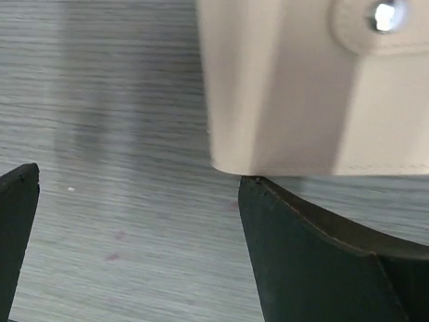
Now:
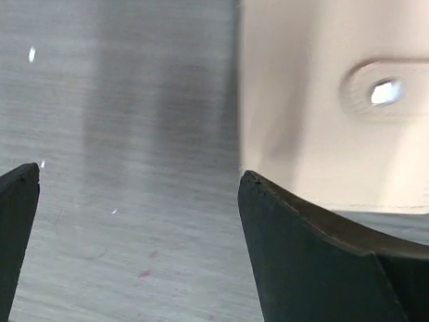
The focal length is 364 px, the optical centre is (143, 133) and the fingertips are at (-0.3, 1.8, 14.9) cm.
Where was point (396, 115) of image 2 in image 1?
[404, 46]
